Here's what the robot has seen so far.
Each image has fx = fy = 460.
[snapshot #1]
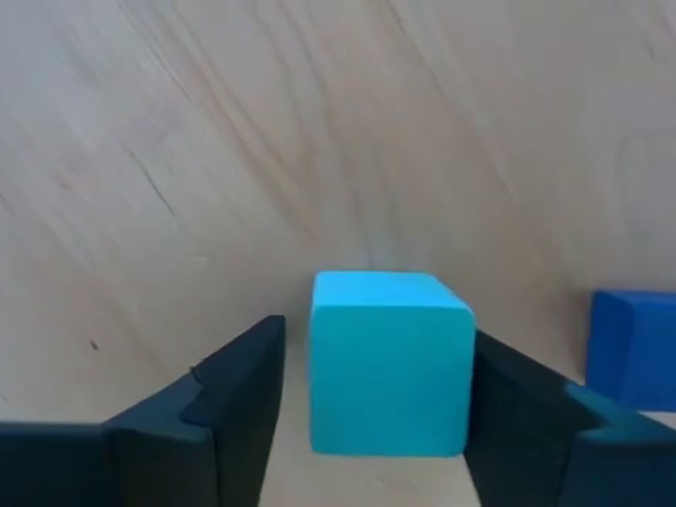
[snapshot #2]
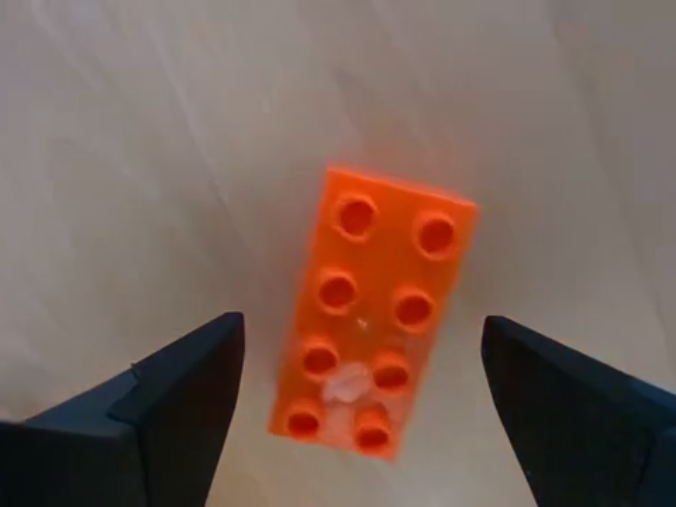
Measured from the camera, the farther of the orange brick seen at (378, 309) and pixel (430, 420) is pixel (430, 420).
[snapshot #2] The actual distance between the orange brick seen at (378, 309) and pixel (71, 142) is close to 9.2cm.
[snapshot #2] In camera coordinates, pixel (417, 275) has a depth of 10.6cm.
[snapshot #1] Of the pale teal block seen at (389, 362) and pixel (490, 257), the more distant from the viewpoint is pixel (490, 257).
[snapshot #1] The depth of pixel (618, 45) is 11.4cm.
